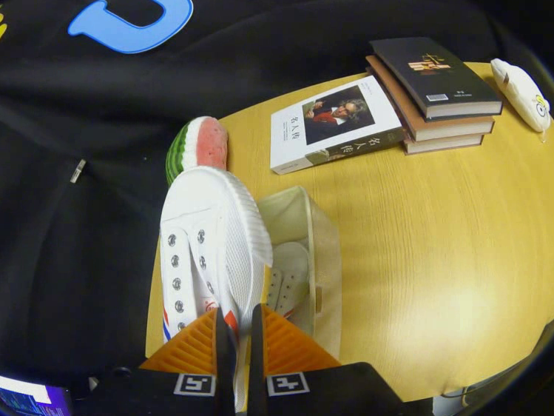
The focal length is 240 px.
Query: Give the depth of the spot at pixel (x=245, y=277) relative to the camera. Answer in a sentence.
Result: In this image, the depth of the spot at pixel (x=245, y=277) is roughly 13.8 centimetres.
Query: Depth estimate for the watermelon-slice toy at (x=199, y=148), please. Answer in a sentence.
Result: The camera sees the watermelon-slice toy at (x=199, y=148) at a depth of 50.7 centimetres.
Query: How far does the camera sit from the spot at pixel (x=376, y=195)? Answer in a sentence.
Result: The camera sees the spot at pixel (x=376, y=195) at a depth of 40.7 centimetres.
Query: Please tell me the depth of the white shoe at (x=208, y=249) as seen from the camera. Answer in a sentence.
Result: Relative to the camera, the white shoe at (x=208, y=249) sits at a depth of 14.4 centimetres.
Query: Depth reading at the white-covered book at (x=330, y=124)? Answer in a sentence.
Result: The distance between the camera and the white-covered book at (x=330, y=124) comes out to 43.7 centimetres.
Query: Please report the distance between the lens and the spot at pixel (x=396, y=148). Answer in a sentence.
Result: Looking through the camera, the spot at pixel (x=396, y=148) is about 41.9 centimetres away.
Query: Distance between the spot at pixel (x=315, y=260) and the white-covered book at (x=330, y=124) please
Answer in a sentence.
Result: A string stretched from the spot at pixel (x=315, y=260) to the white-covered book at (x=330, y=124) would measure 32.2 centimetres.
